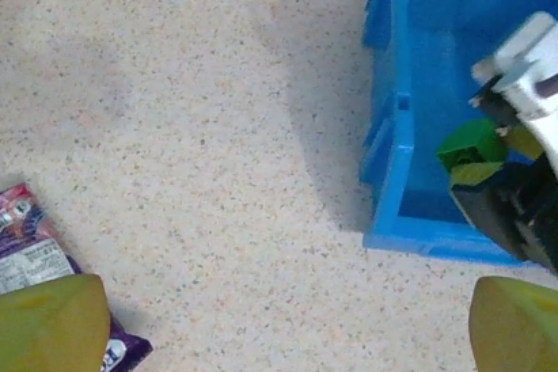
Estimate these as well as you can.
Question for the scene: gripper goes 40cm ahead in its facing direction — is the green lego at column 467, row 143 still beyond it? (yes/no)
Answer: No
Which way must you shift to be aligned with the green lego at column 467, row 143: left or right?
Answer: Right
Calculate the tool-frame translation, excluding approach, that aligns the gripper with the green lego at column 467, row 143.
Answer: 11.6cm to the right / 10.1cm down
